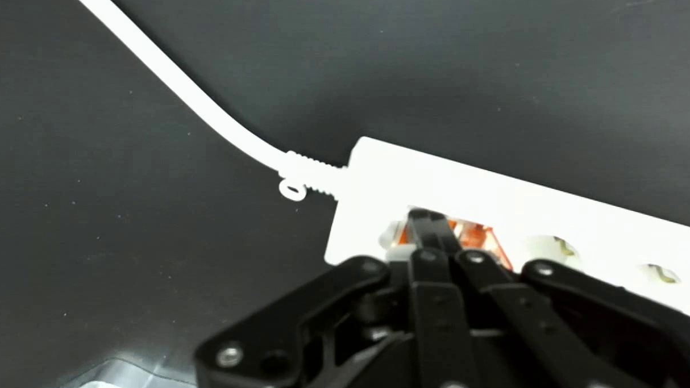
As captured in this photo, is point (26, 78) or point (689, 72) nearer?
point (689, 72)

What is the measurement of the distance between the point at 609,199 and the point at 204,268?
0.718 feet

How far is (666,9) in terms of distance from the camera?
15.9 centimetres

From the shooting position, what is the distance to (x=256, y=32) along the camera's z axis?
0.184 meters

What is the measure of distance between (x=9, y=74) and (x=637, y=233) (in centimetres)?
30.5

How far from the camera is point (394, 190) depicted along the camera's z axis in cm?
18.4

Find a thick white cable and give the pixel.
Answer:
(183, 89)

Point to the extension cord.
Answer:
[516, 208]

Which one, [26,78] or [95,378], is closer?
[26,78]

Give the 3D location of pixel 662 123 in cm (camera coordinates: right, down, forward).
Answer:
(13.7, -3.0, 17.7)

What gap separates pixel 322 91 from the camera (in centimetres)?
19.1

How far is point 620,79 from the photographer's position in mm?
172

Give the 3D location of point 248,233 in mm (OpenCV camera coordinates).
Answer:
(-53, 22, 232)

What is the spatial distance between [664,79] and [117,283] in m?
0.307

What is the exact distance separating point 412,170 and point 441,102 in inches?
1.31

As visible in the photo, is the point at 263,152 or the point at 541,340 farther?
the point at 263,152

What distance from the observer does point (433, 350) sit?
0.079 metres

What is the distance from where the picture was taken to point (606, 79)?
172 mm

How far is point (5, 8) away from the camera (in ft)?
0.640
